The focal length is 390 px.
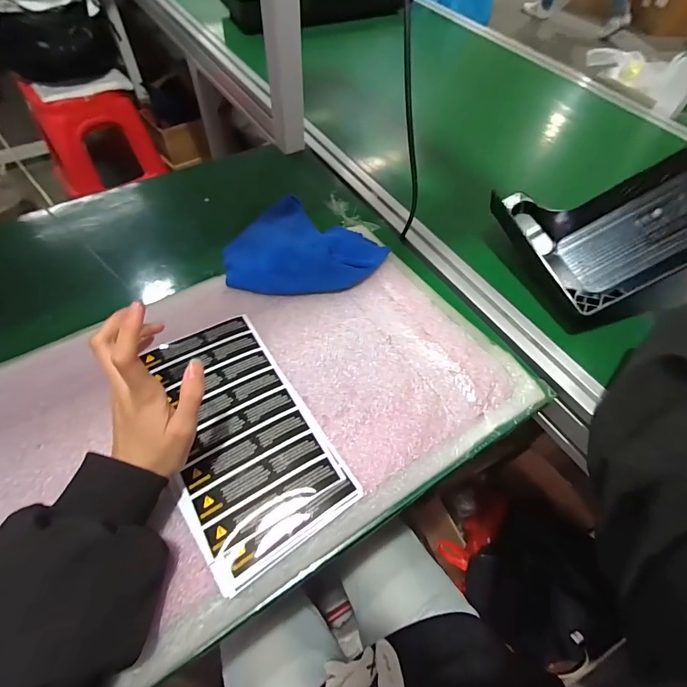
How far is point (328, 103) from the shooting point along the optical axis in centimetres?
99.7

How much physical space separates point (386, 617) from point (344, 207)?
1.862 ft

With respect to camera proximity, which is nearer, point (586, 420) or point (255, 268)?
point (586, 420)

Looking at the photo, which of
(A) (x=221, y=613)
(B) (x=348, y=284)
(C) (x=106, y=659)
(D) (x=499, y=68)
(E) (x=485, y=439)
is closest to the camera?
(C) (x=106, y=659)

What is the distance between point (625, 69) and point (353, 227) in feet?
5.551

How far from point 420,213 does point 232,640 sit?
171.7 centimetres

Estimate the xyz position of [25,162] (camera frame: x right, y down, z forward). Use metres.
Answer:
(-1.326, -0.757, 1.617)

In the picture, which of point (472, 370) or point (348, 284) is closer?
point (472, 370)

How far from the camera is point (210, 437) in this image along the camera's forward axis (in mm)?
363

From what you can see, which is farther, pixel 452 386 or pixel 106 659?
pixel 452 386

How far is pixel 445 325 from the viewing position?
0.459 meters

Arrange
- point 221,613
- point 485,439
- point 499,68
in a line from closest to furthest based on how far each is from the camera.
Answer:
1. point 221,613
2. point 485,439
3. point 499,68

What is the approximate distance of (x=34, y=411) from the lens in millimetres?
367

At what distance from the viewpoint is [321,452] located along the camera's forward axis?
0.363 meters

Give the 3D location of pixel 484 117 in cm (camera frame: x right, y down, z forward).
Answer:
(58.8, -93.8, 160.9)

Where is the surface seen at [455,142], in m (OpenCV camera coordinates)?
(0.485, -0.868, 1.672)

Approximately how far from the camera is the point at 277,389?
39.9cm

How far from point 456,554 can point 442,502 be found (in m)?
0.160

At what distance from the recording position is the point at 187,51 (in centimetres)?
98.1

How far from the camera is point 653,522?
0.301 m

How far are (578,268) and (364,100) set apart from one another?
804 millimetres

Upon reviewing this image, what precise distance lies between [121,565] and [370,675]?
33.3cm

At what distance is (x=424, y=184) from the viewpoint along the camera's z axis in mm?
1747
